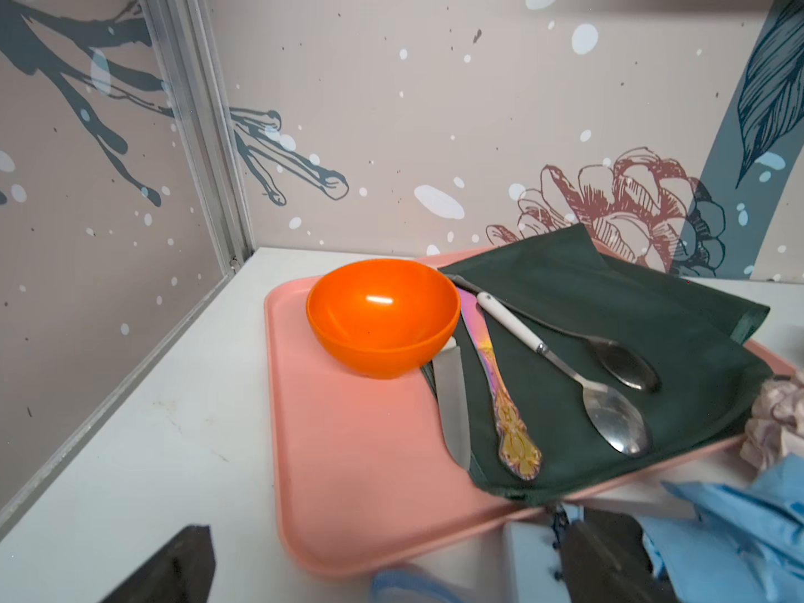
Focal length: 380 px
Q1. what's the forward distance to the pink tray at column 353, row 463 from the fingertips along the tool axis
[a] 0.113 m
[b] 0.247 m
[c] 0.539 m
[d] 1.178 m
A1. [a] 0.113 m

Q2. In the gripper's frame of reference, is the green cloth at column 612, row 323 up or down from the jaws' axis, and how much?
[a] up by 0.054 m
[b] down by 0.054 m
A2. [b] down by 0.054 m

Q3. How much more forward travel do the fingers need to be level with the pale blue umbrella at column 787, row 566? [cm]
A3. 2.6 cm.

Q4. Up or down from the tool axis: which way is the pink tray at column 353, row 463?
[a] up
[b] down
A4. [b] down

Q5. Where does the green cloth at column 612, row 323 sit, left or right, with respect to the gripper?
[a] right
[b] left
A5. [a] right

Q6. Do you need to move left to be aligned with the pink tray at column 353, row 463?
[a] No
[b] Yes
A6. [b] Yes

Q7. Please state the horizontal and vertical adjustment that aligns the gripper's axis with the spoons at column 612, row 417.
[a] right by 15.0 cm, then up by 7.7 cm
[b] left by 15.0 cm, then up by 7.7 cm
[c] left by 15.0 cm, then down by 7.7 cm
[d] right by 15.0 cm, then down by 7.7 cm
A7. [d] right by 15.0 cm, then down by 7.7 cm

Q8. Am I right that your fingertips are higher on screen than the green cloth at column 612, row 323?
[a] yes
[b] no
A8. [b] no

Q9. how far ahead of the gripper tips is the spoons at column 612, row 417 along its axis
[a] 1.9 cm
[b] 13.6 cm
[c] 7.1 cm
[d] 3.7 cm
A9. [b] 13.6 cm

